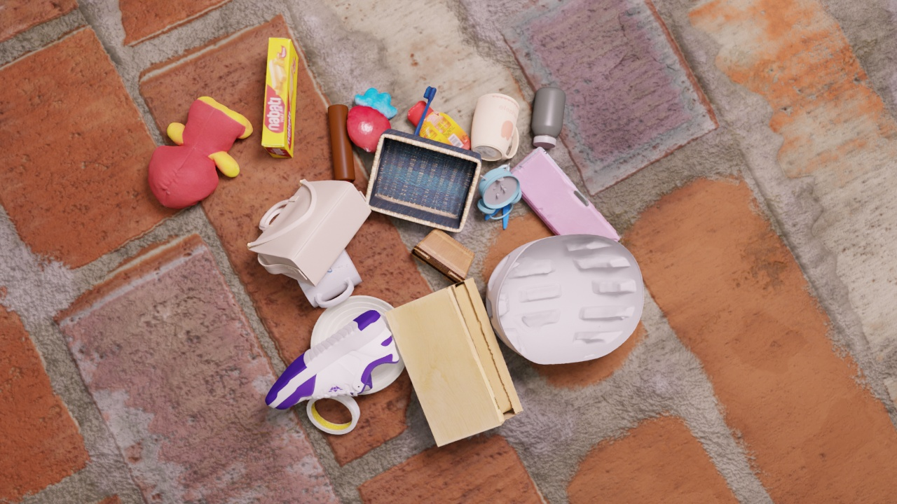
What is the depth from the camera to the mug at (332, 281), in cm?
115.3
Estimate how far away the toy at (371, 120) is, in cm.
121.0
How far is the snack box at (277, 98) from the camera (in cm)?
118.3
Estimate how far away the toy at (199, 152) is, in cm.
116.5
